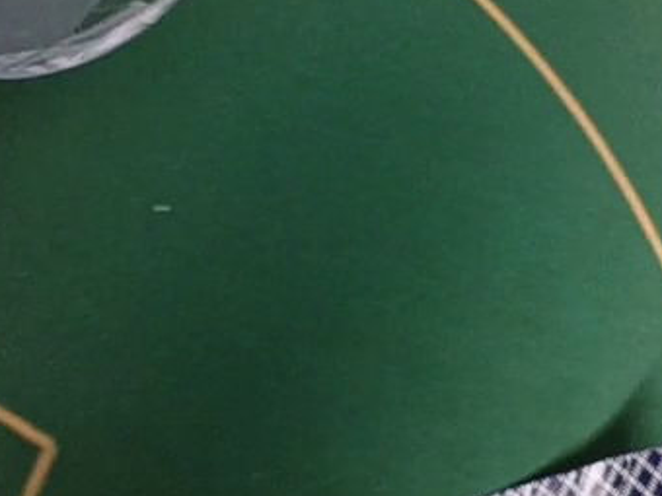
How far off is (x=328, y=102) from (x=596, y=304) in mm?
54

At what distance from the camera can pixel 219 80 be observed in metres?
0.095

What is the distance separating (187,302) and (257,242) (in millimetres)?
13

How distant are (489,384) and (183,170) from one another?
55 mm

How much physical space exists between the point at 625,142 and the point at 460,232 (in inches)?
1.38

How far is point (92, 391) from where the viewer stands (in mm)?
89

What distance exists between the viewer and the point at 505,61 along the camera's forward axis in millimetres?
102

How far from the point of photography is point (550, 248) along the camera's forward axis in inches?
3.98

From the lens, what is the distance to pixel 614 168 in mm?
104

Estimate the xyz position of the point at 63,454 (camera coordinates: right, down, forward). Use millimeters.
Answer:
(-39, 29, 87)

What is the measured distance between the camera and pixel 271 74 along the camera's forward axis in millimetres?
96

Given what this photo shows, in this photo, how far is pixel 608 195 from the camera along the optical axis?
0.340 feet

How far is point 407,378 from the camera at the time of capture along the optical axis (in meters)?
0.096

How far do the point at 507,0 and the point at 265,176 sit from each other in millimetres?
50

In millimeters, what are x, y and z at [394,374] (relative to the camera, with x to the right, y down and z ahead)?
(9, 19, 96)

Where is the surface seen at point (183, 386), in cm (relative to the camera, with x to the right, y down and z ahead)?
(-2.1, 1.9, 9.1)

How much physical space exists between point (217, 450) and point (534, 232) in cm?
5.9

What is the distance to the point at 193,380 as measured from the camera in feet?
0.299
